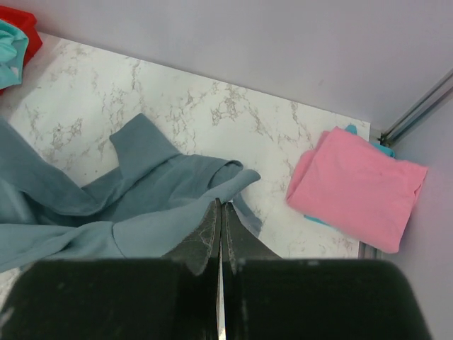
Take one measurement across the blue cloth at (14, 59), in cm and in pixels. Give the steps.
Actual span ≈ 12.8 cm
Edge pixels: (14, 26), (14, 84)
Apparent span = 84 - 26 = 58 px
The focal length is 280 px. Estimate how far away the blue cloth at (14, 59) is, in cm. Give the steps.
Depth = focal length · actual span / apparent span = 280 · 12.8 / 58 = 61.8 cm
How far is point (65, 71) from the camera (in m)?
0.704
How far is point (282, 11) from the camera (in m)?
0.513
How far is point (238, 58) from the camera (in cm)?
64.1
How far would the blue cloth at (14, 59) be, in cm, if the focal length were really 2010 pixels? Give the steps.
Depth = focal length · actual span / apparent span = 2010 · 12.8 / 58 = 443.6 cm
